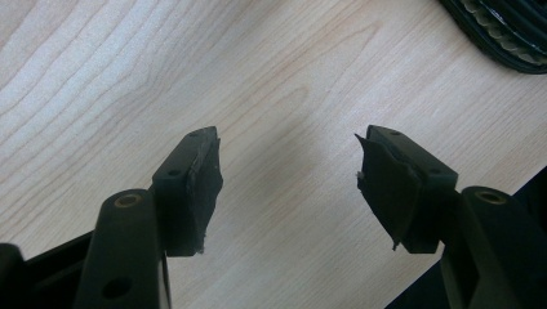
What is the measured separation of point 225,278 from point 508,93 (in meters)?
0.190

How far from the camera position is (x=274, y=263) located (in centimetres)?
15.9

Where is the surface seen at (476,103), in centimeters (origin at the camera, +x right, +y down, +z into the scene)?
(11.3, -2.8, 15.3)

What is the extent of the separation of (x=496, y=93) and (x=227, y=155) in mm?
152

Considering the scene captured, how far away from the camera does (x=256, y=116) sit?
147 millimetres

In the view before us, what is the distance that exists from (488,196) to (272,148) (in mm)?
97

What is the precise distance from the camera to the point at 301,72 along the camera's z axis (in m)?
0.145

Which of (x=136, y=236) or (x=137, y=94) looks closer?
(x=136, y=236)

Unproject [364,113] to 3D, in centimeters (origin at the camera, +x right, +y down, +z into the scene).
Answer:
(5.0, -2.2, 15.0)

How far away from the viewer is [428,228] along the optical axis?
78 millimetres

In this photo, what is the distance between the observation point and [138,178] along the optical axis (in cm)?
14.7

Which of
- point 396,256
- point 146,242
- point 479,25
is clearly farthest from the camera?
point 396,256

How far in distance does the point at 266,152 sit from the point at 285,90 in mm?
34

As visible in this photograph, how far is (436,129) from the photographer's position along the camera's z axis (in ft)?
0.505

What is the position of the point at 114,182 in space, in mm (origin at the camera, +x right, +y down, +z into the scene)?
(-84, 15, 147)

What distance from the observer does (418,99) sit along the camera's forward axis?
0.151 m

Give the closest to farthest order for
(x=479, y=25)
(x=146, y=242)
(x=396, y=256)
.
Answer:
(x=146, y=242) → (x=479, y=25) → (x=396, y=256)

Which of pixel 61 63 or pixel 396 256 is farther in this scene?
pixel 396 256

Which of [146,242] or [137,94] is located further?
[137,94]

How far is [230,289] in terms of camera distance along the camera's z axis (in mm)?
159

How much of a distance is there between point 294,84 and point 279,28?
0.029m

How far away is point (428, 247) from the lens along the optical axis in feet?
0.265

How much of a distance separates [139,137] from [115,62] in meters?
0.039
